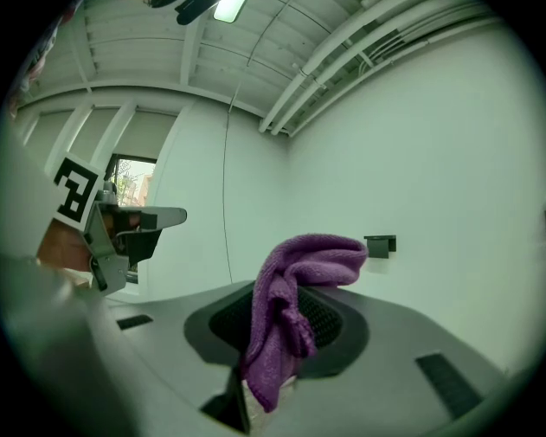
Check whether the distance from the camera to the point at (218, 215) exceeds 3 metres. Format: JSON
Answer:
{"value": false}
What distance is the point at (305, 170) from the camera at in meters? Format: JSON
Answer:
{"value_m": 1.5}
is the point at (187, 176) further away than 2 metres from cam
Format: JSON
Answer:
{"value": false}
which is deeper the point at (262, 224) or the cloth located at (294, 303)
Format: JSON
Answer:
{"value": "point at (262, 224)"}
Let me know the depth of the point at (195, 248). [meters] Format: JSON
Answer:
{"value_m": 1.1}
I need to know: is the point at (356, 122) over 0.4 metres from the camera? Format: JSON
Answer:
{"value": true}
